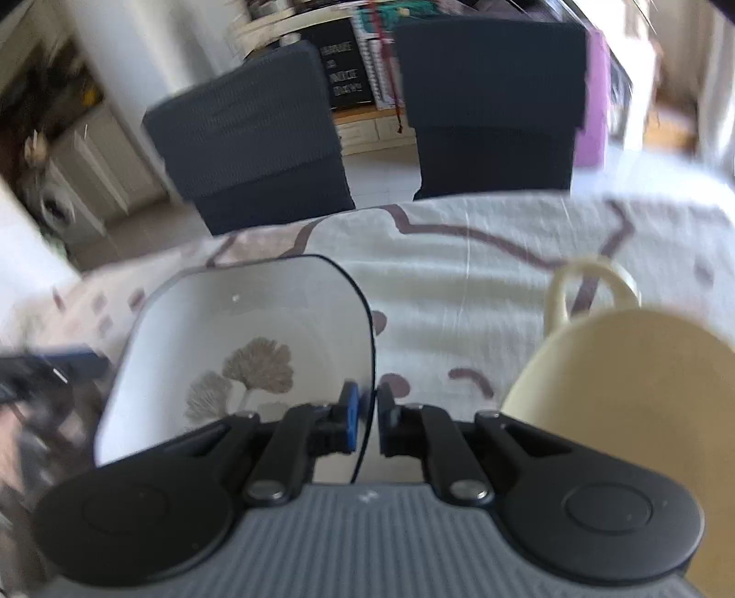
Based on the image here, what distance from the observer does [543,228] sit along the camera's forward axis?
272 mm

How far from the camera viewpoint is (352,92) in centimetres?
153.3

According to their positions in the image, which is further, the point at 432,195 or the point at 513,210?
the point at 432,195

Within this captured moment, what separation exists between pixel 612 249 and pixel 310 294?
259 millimetres

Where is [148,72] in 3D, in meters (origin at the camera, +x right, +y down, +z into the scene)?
(-1.238, -1.390, 1.301)

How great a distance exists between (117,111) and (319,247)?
234.2cm

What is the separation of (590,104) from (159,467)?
5.871 feet

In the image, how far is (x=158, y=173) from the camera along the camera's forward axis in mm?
1971

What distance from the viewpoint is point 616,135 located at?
1.403 meters

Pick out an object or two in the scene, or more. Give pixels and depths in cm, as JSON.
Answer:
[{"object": "cream cup", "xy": [634, 368], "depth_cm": 14.6}, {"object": "square plate", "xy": [257, 341], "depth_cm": 20.6}]

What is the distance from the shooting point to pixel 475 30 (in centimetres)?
45.3

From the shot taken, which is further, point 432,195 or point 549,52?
point 432,195

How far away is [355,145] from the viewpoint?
1.722 meters

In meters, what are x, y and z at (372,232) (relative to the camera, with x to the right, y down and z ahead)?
(0.008, -0.078, 0.315)

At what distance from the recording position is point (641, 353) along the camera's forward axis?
0.145 m

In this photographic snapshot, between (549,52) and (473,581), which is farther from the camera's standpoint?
(549,52)

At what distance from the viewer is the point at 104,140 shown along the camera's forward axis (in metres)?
1.687

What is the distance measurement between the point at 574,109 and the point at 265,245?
677 mm
